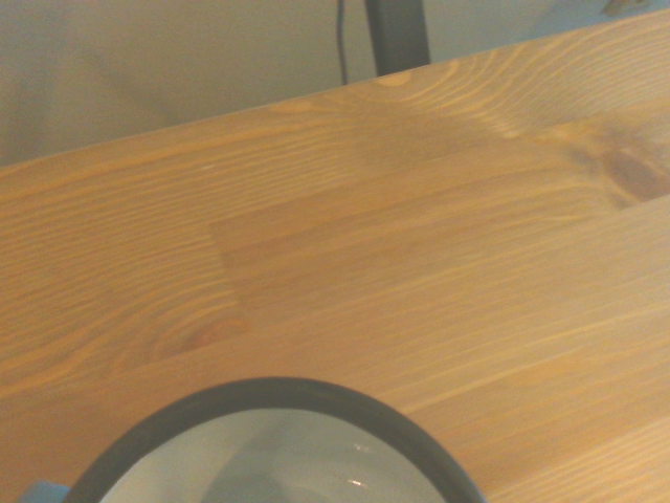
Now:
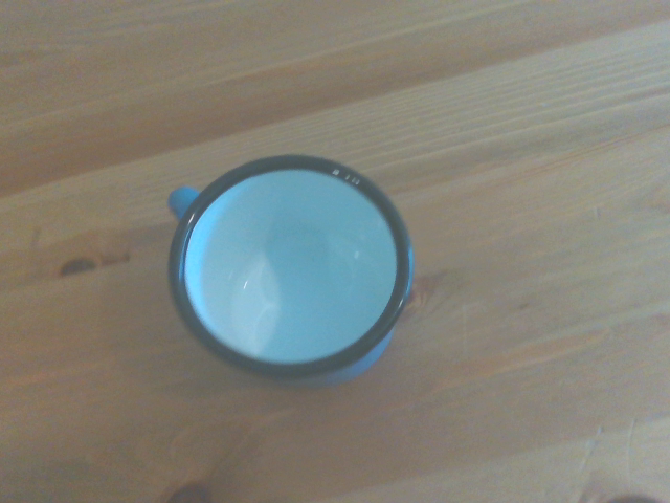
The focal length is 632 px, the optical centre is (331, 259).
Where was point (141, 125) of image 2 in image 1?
out of view
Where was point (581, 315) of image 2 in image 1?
out of view
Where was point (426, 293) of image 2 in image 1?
out of view
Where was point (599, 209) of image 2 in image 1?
out of view
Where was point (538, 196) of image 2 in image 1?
out of view
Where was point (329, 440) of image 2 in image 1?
out of view
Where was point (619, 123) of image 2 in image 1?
out of view
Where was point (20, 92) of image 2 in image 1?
out of view
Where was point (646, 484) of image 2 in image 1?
out of view
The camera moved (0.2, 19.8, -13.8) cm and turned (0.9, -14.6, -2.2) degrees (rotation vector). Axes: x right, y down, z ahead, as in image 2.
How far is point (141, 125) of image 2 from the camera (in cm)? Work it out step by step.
In image 1: out of view, so can't triangulate
Estimated depth ≈ 34.5 cm
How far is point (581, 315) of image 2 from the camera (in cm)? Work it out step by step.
In image 1: out of view, so can't triangulate
Estimated depth ≈ 29.4 cm
